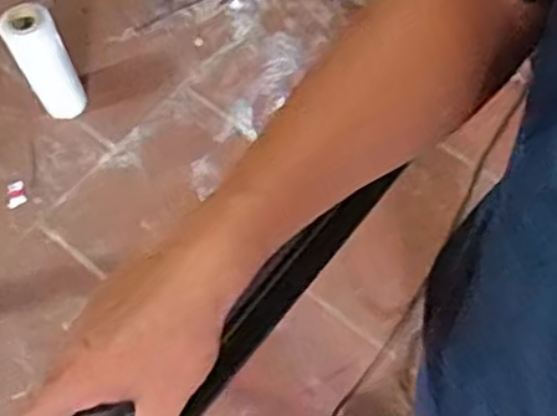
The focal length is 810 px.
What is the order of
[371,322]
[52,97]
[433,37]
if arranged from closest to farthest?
[433,37], [371,322], [52,97]

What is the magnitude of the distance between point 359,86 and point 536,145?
0.10 meters

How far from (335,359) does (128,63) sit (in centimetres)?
75.7

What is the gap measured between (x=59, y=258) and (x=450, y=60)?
1.20 meters

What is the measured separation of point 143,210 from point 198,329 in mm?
1128

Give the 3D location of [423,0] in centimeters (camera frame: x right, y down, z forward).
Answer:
(7.6, -10.9, 42.4)

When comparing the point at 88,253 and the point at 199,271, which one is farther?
the point at 88,253

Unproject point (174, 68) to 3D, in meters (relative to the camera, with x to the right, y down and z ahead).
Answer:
(-0.215, -0.290, 1.697)

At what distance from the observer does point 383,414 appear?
1.32 meters

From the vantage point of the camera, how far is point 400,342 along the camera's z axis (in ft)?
4.55

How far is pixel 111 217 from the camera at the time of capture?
1535mm

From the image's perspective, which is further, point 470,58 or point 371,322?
point 371,322

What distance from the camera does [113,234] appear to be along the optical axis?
1524 millimetres

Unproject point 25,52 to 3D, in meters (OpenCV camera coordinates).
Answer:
(-0.458, -0.282, 1.489)

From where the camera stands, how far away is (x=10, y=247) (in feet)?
5.04

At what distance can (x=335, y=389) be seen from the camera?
1.39 m

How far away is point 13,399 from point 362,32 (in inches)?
44.98

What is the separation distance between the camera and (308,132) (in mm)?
441

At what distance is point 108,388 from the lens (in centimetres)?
44.9

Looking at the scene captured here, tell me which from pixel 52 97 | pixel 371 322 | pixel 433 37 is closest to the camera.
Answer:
pixel 433 37

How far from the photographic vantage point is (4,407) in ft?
4.56

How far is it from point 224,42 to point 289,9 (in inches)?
6.21

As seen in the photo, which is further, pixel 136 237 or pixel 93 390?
pixel 136 237
